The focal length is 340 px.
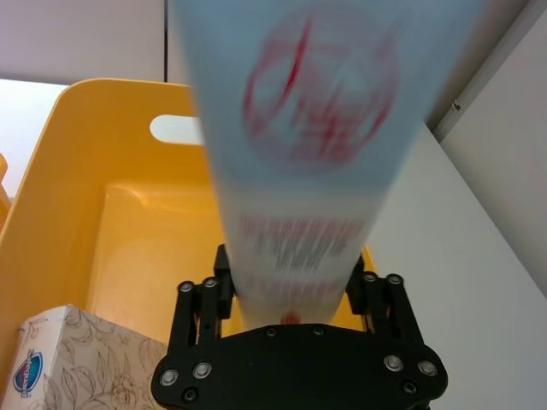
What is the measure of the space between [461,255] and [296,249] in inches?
14.95

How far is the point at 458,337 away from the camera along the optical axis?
344 mm

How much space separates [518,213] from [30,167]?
54.9cm

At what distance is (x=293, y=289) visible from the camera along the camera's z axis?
0.133m

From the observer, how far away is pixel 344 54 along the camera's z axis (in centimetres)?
6.7

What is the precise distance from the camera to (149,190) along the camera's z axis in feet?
1.122

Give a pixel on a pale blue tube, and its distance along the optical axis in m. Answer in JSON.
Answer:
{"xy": [311, 127], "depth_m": 0.079}

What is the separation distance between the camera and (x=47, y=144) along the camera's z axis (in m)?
0.213

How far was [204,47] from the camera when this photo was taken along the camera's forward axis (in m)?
0.069

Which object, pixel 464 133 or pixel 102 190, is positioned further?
pixel 464 133

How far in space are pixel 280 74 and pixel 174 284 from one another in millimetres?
258

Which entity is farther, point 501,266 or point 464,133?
point 464,133

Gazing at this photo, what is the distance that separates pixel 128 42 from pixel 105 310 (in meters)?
0.308

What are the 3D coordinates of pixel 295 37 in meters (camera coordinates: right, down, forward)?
(0.004, -0.033, 0.066)

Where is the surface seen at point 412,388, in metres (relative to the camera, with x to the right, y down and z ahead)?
(0.040, 0.053, 0.096)

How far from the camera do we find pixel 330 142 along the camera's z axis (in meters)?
0.082

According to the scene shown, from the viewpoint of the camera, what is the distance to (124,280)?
283 mm

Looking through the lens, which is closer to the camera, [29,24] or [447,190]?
[29,24]
